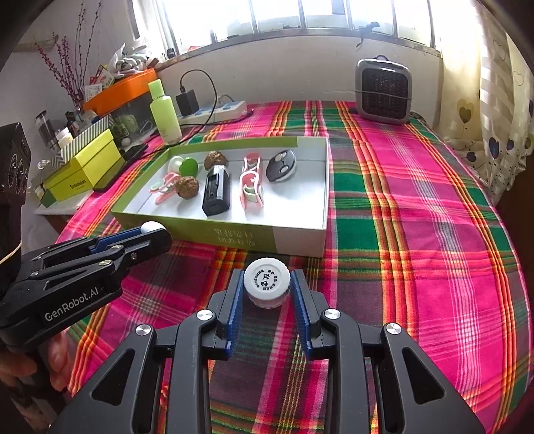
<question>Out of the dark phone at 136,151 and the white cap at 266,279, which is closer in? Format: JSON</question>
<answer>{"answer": "white cap"}</answer>
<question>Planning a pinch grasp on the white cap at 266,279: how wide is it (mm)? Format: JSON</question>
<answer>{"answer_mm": 25}</answer>
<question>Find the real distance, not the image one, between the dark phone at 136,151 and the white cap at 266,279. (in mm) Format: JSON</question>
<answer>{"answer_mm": 459}</answer>
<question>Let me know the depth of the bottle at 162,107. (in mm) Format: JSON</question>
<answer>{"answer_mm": 344}</answer>
